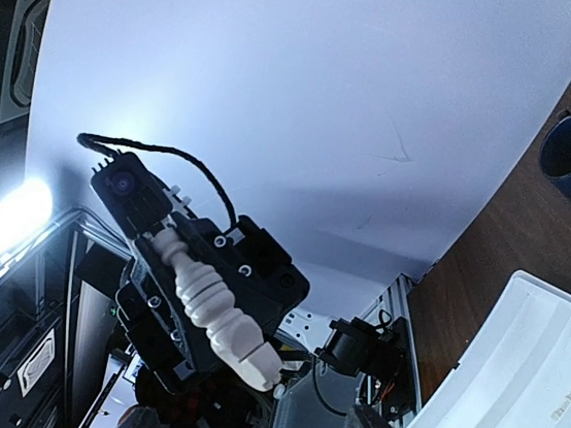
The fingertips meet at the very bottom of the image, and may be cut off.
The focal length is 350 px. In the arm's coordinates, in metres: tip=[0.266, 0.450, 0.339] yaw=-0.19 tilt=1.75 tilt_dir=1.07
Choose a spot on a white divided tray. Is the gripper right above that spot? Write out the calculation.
White divided tray: pixel (505, 389)
Spot straight below the gripper: below the picture
Offset right in the picture ≈ 0.035 m
Offset up in the picture ≈ 0.174 m
Picture right, in the arm's axes = (cos(yaw), sin(yaw)) = (cos(-0.19), sin(-0.19)) = (0.982, -0.189)
Picture up, in the arm's axes = (-sin(yaw), cos(yaw)) = (0.189, 0.982)
Move = offset right × picture right + offset up × picture up = 0.035 × (0.982, -0.189) + 0.174 × (0.189, 0.982) = (0.067, 0.164) m
New position = tip + move = (0.266, 0.450) + (0.067, 0.164) = (0.333, 0.614) m
Length of the move = √(0.067² + 0.164²) = 0.177 m
Lined up (within 0.02 m)? 0.177 ≥ 0.02, so no
